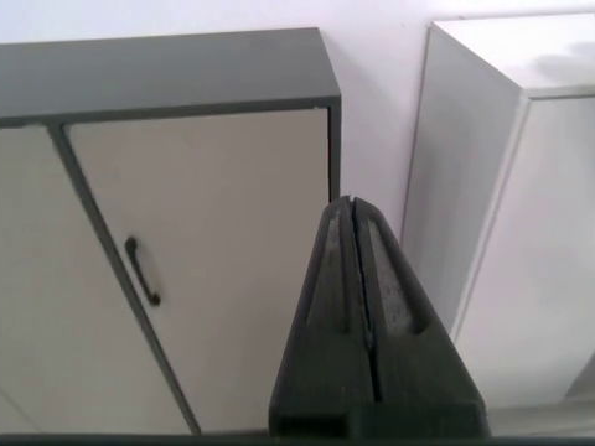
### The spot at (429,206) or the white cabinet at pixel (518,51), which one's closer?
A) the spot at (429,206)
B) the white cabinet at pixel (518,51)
B)

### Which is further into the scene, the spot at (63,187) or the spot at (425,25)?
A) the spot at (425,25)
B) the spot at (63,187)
A)

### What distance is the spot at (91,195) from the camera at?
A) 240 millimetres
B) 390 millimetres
B)

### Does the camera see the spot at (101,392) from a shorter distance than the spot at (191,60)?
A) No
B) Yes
A)

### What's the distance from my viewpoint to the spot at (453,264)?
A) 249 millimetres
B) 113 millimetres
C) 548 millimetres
C)

